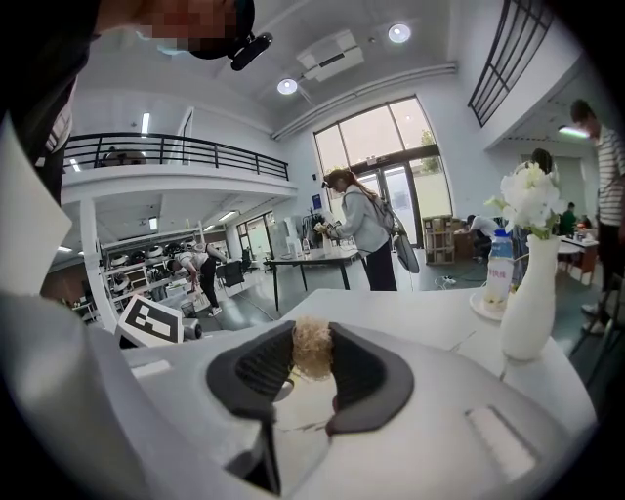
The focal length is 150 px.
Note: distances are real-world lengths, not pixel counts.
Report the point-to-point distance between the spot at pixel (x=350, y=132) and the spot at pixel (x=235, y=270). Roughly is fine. About 5.3 m, straight-line.
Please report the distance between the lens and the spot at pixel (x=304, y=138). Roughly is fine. The depth is 4.4 m.
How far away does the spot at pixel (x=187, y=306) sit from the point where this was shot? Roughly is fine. About 2.0 m.
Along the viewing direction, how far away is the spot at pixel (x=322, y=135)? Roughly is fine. Close to 4.3 m.
